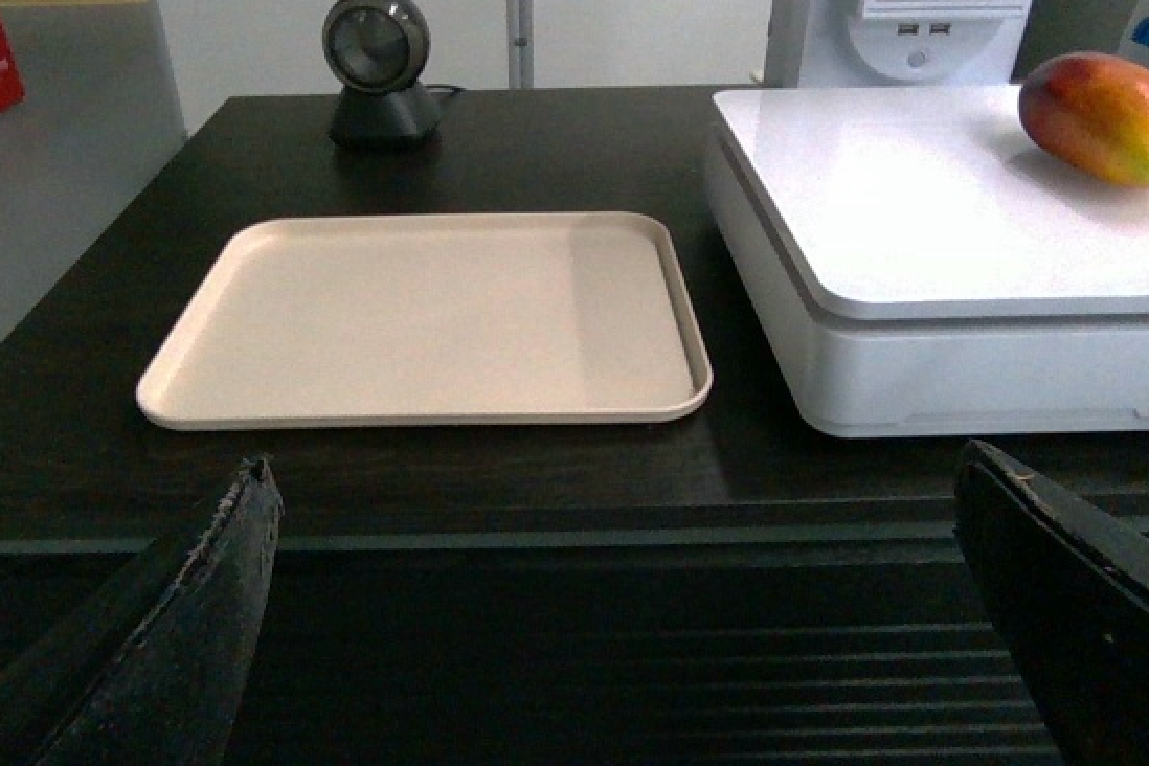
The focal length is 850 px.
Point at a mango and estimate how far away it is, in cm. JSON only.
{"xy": [1104, 118], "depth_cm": 42.7}
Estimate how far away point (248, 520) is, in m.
0.093
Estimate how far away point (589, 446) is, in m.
0.415
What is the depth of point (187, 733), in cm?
8.0
